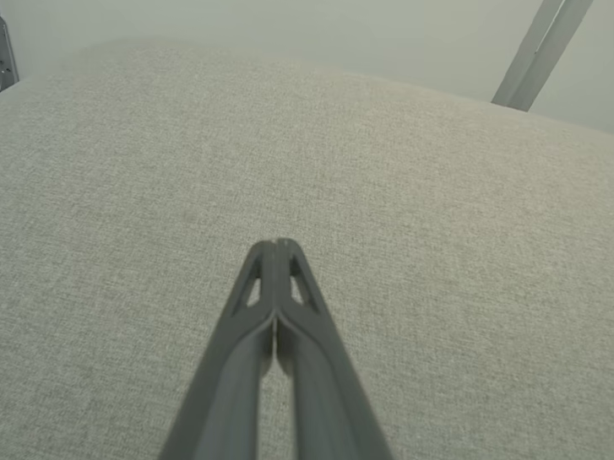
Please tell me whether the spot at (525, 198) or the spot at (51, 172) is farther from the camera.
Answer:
the spot at (525, 198)
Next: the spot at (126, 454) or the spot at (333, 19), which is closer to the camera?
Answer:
the spot at (126, 454)
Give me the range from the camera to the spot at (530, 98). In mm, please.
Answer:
790 mm
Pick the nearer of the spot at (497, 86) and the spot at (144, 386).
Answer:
the spot at (144, 386)
